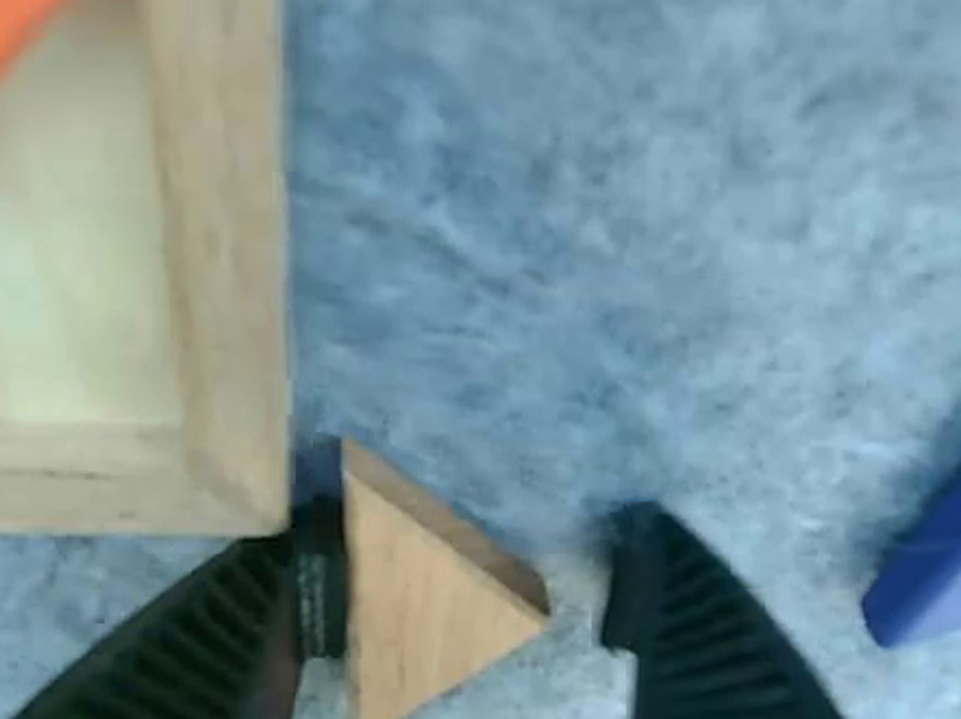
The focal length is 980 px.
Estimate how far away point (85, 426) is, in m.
0.10
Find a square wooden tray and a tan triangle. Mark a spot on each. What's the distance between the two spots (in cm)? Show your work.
Square wooden tray: pixel (70, 368), depth ≈ 9.2 cm
Tan triangle: pixel (442, 604), depth ≈ 10.7 cm
Difference across the image ≈ 4.4 cm
Depth difference = 10.7 - 9.2 = 1.5 cm
Straight-line distance = sqrt(difference across the image^2 + depth difference^2) = sqrt(4.4^2 + 1.5^2) = 4.6 cm
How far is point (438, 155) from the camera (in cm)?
7.9
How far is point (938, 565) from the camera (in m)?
0.11
